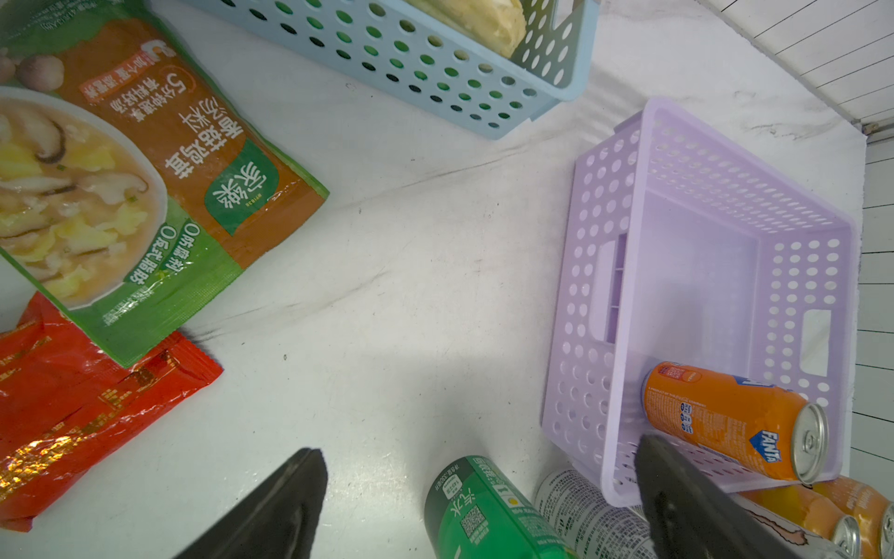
Using the gripper's own axes, the move from the fingertips to the green soup packet at column 121, row 169 is 0.16 m left, 0.06 m up and 0.09 m forward.
